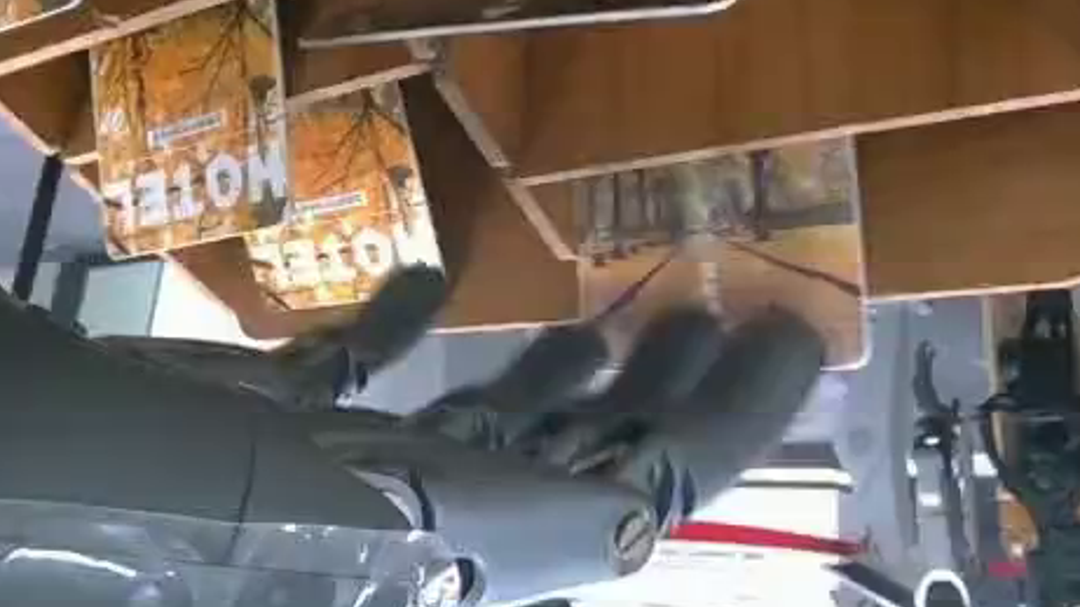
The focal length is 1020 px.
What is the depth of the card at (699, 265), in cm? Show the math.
Physical span ≈ 5.2 cm
Edges: (582, 275), (860, 252)
Span in the image = √((860 - 582)² + (275 - 252)²) = 279 px
Distance from the camera = focal length × physical span / span in the image = 1020 × 5.2 / 279 = 19.0 cm
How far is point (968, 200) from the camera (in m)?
0.169
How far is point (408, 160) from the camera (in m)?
0.209
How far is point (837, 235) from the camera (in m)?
0.172
